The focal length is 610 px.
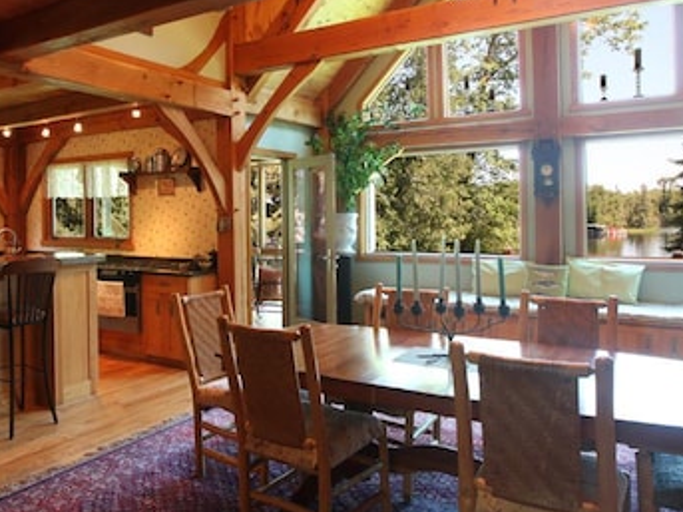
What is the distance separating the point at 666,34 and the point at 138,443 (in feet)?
18.6

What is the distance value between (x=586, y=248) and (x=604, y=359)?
479 centimetres

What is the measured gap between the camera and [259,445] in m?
2.52

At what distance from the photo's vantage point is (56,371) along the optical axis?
13.3 feet

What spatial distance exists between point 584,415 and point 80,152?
6.62 m

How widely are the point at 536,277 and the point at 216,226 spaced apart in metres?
3.15

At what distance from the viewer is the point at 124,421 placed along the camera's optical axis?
3888 millimetres

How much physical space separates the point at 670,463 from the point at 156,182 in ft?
17.7

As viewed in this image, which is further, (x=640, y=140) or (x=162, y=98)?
(x=640, y=140)

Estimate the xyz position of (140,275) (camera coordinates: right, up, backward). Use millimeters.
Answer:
(-1907, -187, -5521)

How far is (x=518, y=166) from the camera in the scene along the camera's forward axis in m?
6.56

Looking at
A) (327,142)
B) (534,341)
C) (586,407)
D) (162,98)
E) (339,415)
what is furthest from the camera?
(327,142)

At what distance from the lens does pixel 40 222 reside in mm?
7544

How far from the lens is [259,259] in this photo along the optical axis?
8364 mm

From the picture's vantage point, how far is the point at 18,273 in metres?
3.47

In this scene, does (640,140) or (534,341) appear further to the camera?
(640,140)

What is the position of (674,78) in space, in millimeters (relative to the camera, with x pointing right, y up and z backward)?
(2914, 1608, -5819)

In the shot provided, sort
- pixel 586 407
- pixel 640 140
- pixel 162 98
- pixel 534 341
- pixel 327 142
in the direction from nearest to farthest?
1. pixel 586 407
2. pixel 534 341
3. pixel 162 98
4. pixel 640 140
5. pixel 327 142

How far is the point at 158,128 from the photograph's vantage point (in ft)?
20.7

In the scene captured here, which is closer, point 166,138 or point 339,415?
point 339,415

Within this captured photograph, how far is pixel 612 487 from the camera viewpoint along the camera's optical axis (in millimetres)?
1957

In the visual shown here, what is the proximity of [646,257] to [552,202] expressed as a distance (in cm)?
94

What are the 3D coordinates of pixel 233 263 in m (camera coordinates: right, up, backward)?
(-0.98, -0.07, -5.35)
